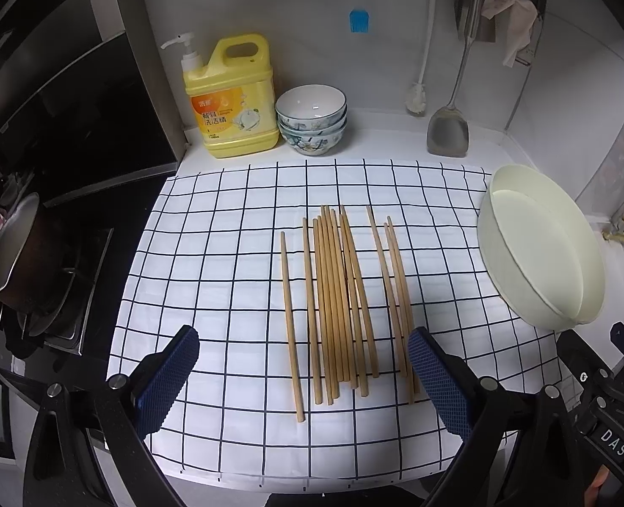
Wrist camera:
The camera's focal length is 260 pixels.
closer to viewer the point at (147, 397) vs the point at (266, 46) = point at (147, 397)
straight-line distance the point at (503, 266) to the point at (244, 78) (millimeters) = 442
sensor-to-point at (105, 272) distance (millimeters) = 325
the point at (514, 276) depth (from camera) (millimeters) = 244
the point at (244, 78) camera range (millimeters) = 312
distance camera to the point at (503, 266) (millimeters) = 264
